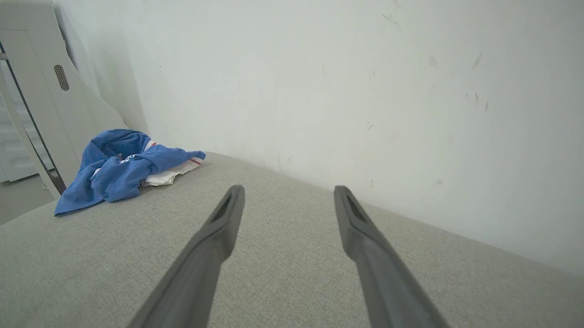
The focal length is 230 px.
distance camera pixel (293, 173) ~64.2cm
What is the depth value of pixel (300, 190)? ~45.4cm
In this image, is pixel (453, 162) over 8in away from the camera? yes
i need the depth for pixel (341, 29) ~42.8cm
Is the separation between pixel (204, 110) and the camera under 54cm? no
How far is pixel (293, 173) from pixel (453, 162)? ~37.9cm
